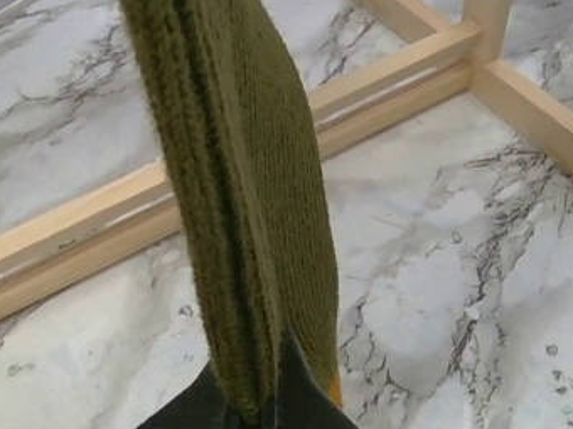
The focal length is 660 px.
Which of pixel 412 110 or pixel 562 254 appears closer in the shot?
pixel 562 254

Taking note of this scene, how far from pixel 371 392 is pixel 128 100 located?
24.5 centimetres

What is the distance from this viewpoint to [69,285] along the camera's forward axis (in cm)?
32.6

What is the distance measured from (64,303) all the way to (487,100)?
0.855 feet

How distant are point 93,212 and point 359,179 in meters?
0.142

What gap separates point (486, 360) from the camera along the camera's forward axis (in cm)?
28.4

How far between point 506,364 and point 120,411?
169 millimetres

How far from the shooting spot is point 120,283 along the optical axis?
0.326m

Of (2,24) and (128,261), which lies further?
(2,24)

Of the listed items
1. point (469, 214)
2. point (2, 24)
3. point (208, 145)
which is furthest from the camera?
point (2, 24)

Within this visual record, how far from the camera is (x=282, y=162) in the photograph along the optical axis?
0.423 ft

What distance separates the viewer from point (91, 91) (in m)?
0.428

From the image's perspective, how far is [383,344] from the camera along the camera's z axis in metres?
0.293

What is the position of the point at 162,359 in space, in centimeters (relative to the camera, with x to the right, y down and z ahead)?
(-5.6, 6.6, 29.6)

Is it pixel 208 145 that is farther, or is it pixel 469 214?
pixel 469 214

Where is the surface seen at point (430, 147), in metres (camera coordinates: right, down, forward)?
(0.081, -0.037, 0.373)

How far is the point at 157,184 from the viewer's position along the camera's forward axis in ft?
1.013

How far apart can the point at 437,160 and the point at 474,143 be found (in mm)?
25

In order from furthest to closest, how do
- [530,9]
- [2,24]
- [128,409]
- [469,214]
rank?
1. [2,24]
2. [530,9]
3. [469,214]
4. [128,409]

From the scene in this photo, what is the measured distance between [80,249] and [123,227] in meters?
0.023

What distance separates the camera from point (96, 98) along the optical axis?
423 millimetres

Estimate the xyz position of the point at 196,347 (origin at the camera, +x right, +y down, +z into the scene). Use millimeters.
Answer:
(-41, 61, 299)

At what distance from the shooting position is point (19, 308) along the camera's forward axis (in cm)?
31.3
